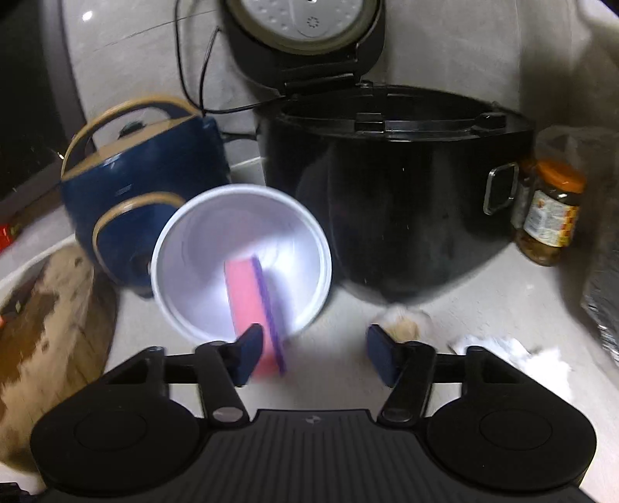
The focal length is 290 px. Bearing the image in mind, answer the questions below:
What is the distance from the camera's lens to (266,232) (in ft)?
0.896

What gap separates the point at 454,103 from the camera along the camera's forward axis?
0.281m

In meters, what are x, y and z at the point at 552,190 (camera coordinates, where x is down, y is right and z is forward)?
(-0.077, 0.256, 0.222)

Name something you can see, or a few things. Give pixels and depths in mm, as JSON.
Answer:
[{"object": "black cooker", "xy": [391, 194], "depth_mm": 186}, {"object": "blue kettle", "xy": [143, 186], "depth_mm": 228}, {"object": "jar", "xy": [549, 217], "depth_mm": 234}]

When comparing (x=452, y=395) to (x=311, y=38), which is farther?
(x=311, y=38)

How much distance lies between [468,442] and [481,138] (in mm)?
183

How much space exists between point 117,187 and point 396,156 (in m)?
0.240

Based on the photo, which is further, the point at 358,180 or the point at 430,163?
the point at 358,180

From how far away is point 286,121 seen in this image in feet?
0.723

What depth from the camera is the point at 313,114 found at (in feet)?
1.043

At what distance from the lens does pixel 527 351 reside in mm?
197

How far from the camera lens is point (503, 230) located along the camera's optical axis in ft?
0.777

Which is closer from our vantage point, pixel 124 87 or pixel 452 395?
pixel 452 395

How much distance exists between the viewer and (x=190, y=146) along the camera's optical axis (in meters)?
0.260

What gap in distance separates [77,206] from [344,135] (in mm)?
272

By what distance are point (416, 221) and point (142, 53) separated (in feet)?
1.523

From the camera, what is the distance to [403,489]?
34 mm

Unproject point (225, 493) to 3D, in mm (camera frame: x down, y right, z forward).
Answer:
(36, -14, 33)
